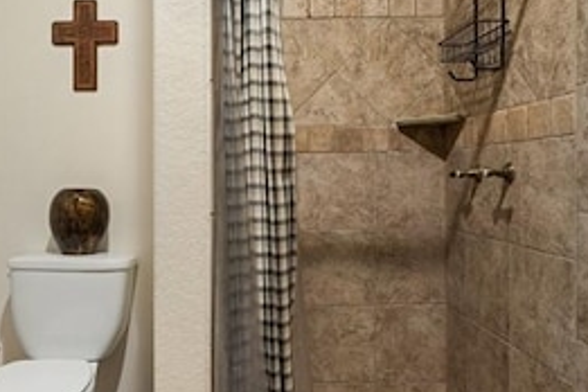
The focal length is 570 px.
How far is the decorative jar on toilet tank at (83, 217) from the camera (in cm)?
212.1
